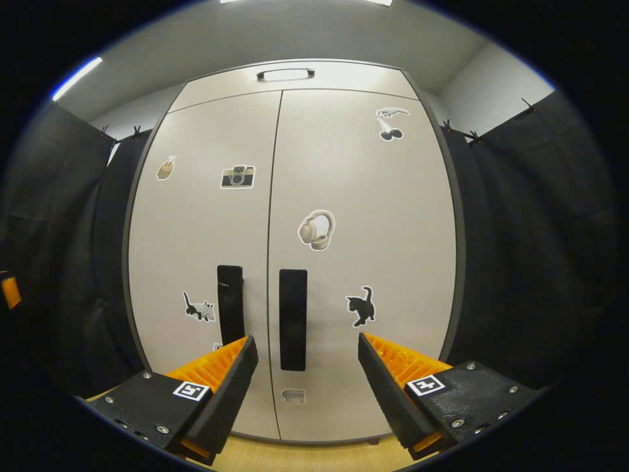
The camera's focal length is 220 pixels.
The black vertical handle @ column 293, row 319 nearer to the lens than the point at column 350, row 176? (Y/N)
Y

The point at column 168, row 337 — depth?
I'd estimate 24.0 cm.

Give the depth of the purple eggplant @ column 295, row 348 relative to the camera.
I don't see the purple eggplant anywhere in the frame.

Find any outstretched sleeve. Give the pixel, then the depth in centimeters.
No outstretched sleeve in view, so I can't say.

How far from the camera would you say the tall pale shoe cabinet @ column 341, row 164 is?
Looks like 27.3 cm.

